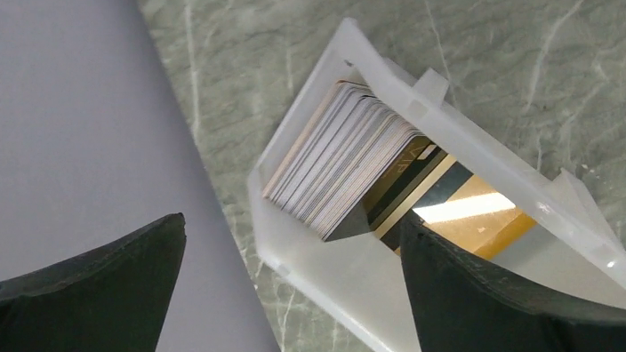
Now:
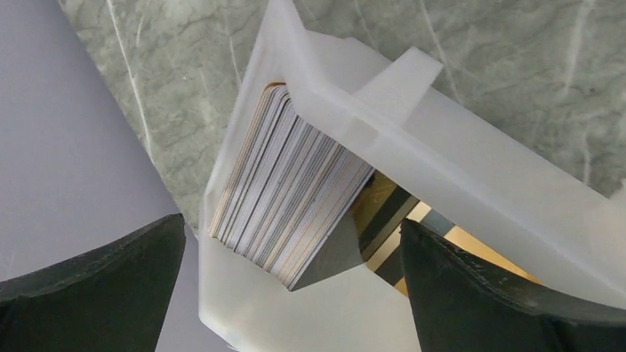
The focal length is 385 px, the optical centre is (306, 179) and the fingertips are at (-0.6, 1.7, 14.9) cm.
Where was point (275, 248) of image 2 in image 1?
[316, 208]
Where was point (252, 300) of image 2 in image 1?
[297, 244]
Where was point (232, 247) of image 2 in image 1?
[281, 205]
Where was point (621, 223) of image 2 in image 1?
[561, 196]
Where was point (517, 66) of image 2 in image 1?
[497, 87]
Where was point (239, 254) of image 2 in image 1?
[285, 212]
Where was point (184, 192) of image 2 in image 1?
[220, 171]
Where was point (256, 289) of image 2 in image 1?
[299, 237]
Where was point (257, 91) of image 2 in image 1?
[323, 86]
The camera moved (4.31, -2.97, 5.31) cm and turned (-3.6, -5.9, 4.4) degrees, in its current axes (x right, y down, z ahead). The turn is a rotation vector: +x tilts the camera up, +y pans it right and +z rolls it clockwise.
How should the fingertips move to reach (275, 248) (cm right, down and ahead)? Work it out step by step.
Match in image 1: (316, 208)
Lens distortion: small
With the camera's turn undone = (316, 208) rotated by (3.6, 5.9, -4.4) degrees = (357, 182)
Parallax in x = 357 - 275 = 82 px
Pixels from centre = 357 - 306 = 51 px
Depth = (focal length * move right - pixels from centre * move ahead) / parallax = (385 * 4.31 - 51 * 5.31) / 82 = (1659.35 - 270.81) / 82 = 1388.54 / 82 = 16.9 cm
Right of the camera = (x - centre x) * depth / focal length = (275 - 306) * 16.9 / 385 = -1.4 cm
Down from the camera = (y - centre y) * depth / focal length = (248 - 179) * 16.9 / 385 = 3.0 cm
From the fingertips = (right, down, depth) - fingertips = (-1.4, 3.0, 16.9) - (-0.6, 1.7, 14.9) = (-0.8, 1.3, 2.0) cm
Between the fingers? no
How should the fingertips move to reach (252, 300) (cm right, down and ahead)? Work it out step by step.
Match in image 1: (297, 244)
Lens distortion: small
With the camera's turn undone = (297, 244) rotated by (3.6, 5.9, -4.4) degrees = (341, 219)
Parallax in x = 341 - 252 = 89 px
Pixels from centre = 341 - 306 = 35 px
Depth = (focal length * move right - pixels from centre * move ahead) / parallax = (385 * 4.31 - 35 * 5.31) / 89 = (1659.35 - 185.85) / 89 = 1473.5 / 89 = 16.6 cm
Right of the camera = (x - centre x) * depth / focal length = (252 - 306) * 16.6 / 385 = -2.3 cm
Down from the camera = (y - centre y) * depth / focal length = (300 - 179) * 16.6 / 385 = 5.2 cm
From the fingertips = (right, down, depth) - fingertips = (-2.3, 5.2, 16.6) - (-0.6, 1.7, 14.9) = (-1.7, 3.5, 1.7) cm
Between the fingers? no
